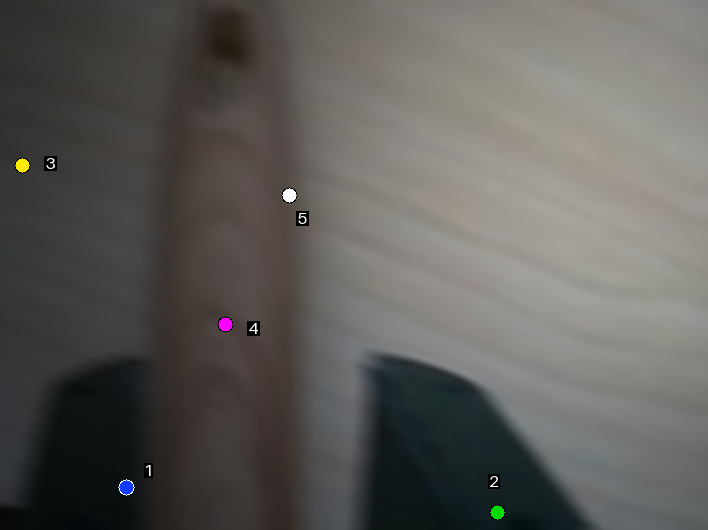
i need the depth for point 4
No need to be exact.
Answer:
16 centimeters
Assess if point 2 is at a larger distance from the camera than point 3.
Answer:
no
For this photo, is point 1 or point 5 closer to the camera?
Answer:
point 1
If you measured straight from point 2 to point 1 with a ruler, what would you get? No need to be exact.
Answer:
3 centimeters
